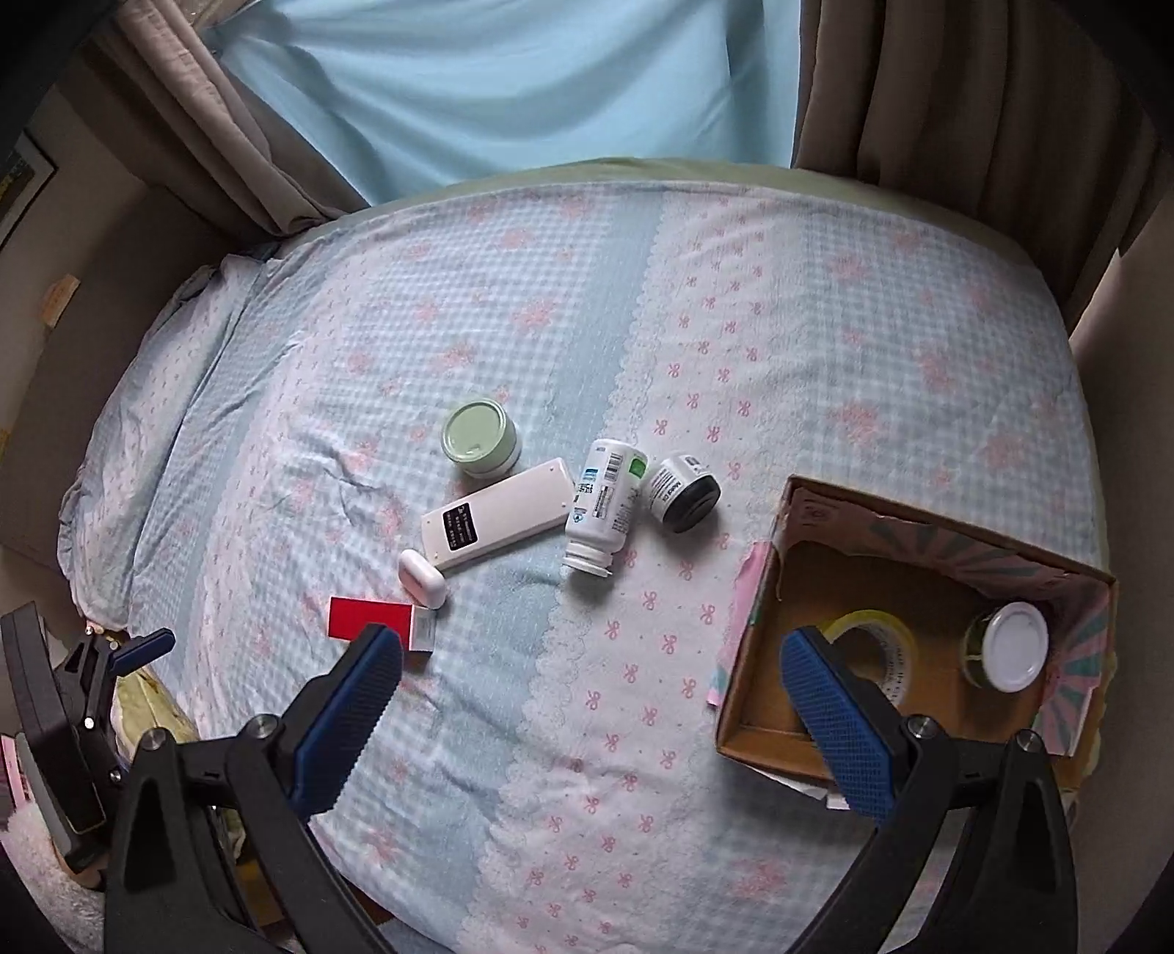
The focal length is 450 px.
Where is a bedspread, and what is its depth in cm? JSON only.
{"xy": [540, 793], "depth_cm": 32.5}
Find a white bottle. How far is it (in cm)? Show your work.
Location: (613, 472)
Endpoints: (584, 571), (621, 442)
Span in pixels = sqrt((621 - 584)**2 + (571 - 442)**2) = 134 px
True span ~ 10.6 cm
Distance from the camera = focal length * true span / span in pixels = 450 * 10.6 / 134 = 35.6 cm
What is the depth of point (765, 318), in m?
0.407
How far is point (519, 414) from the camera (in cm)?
44.9
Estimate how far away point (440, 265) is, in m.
0.567
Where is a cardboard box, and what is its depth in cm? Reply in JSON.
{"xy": [850, 551], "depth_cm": 30.7}
